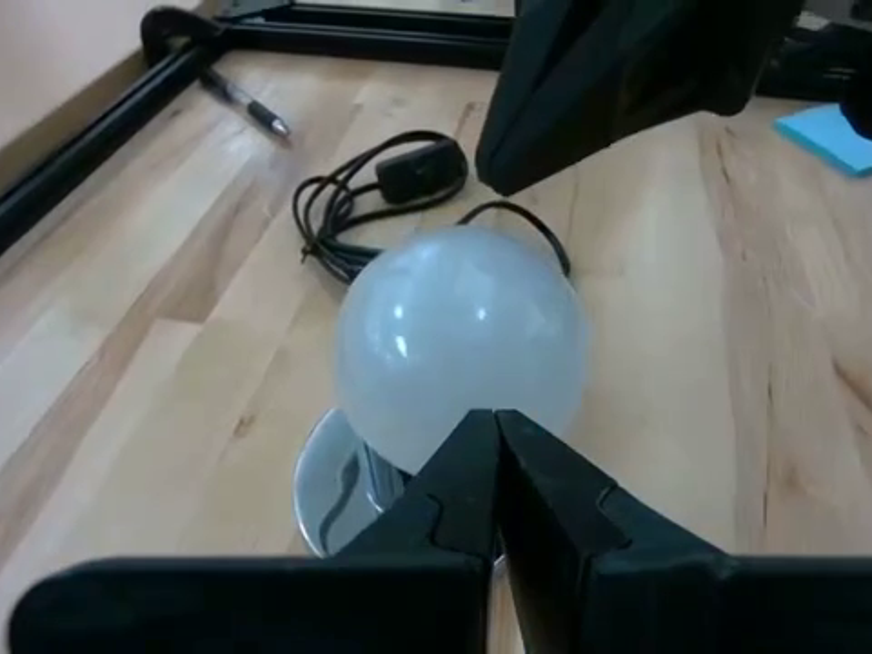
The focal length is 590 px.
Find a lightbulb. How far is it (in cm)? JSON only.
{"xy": [462, 318], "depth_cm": 11.4}
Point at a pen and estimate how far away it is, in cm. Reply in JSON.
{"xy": [227, 91], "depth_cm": 48.1}
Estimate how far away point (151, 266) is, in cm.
34.4
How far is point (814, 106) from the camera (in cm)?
46.6
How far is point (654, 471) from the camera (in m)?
0.25
